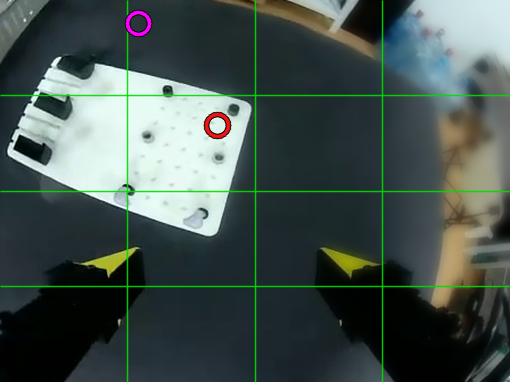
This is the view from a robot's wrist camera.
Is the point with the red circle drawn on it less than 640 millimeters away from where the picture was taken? Yes
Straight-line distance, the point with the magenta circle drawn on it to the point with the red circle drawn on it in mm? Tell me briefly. Roughly 218 millimeters in a straight line.
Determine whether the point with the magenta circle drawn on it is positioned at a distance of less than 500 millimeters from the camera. Yes
